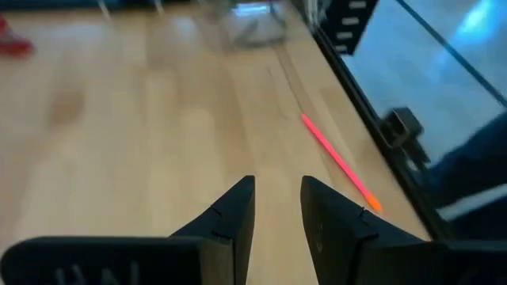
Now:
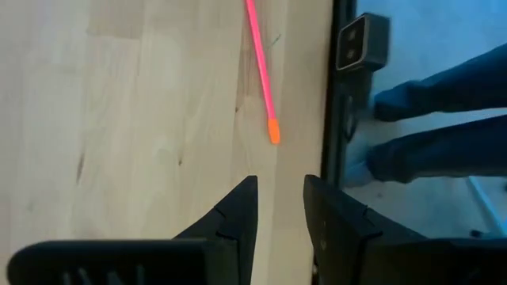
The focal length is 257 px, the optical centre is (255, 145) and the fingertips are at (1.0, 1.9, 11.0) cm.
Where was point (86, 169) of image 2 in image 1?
out of view
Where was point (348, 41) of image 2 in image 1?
[389, 128]
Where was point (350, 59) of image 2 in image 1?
[396, 136]
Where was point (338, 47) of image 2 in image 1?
[382, 135]
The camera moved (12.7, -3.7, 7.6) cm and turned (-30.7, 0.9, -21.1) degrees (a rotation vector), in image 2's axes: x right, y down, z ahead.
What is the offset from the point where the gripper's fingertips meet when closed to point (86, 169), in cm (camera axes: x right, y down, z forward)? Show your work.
Same point in image 1: out of view, so can't triangulate
Estimated depth ≈ 23.9 cm
Right of the camera ≈ -15.9 cm
Down from the camera ≈ 2.2 cm
Offset = (right, down, depth) - fingertips = (-15.9, 2.2, 23.9) - (1.0, 1.9, 11.0) = (-16.9, 0.3, 12.9) cm
Would the fingertips close on that exact spot? no
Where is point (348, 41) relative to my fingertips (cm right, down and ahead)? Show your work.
Same point in image 1: (389, 128)
Lens distortion: small
Corrected for the turn = (389, 128) rotated by (30.7, -0.9, 21.1) degrees = (426, 35)
Parallax in x = 426 - 348 = 78 px
Pixels from centre = 426 - 255 = 171 px
Depth = (focal length × move right - pixels from centre × move ahead) / parallax = (257 × 12.7 - 171 × 7.6) / 78 = (3263.9 - 1299.6) / 78 = 1964.3 / 78 = 25.2 cm
Right of the camera = (x - centre x) × depth / focal length = (348 - 255) × 25.2 / 257 = 9.1 cm
Down from the camera = (y - centre y) × depth / focal length = (41 - 145) × 25.2 / 257 = -10.2 cm
Offset = (right, down, depth) - fingertips = (9.1, -10.2, 25.2) - (1.0, 1.9, 11.0) = (8.1, -12.1, 14.2) cm
Would the fingertips close on that exact spot? no
